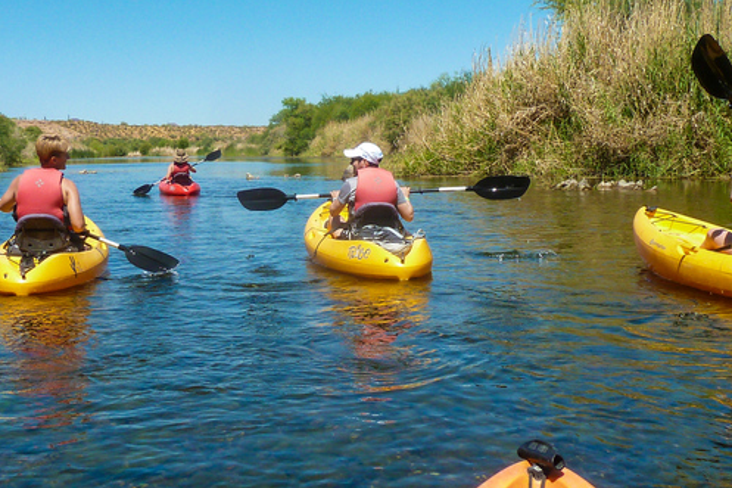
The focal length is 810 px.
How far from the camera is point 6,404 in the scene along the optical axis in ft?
15.5

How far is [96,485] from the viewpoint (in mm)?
3628

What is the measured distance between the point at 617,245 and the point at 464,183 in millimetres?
12439

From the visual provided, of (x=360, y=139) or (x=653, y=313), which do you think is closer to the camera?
(x=653, y=313)

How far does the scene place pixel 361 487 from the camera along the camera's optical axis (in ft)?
11.7

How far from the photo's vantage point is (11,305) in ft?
24.4

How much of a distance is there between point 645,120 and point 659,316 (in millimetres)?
14582

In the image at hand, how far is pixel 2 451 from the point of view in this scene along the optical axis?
402 centimetres

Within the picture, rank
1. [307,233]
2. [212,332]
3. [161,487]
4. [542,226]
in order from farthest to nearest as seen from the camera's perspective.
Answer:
[542,226] → [307,233] → [212,332] → [161,487]

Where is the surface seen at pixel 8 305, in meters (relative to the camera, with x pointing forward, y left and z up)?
(7.42, 3.26, -0.56)

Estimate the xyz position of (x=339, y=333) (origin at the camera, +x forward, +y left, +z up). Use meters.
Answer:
(6.29, 0.20, -0.70)

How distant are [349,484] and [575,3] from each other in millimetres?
20888

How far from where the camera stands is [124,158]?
234 feet

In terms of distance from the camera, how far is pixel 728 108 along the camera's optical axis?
1883 cm

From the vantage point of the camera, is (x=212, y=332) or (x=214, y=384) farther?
(x=212, y=332)

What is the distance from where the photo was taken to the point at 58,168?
8.12 meters

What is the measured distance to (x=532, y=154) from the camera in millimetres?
22264

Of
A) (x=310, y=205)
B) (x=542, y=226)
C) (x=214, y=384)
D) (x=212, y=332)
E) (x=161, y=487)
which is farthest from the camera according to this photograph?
(x=310, y=205)

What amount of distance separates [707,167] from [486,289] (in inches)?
561

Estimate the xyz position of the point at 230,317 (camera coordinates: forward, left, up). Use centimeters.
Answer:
(693, 115, -63)

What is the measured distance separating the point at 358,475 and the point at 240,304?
13.1 feet

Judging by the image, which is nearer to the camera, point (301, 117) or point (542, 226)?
point (542, 226)

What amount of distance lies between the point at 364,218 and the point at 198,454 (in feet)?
15.8
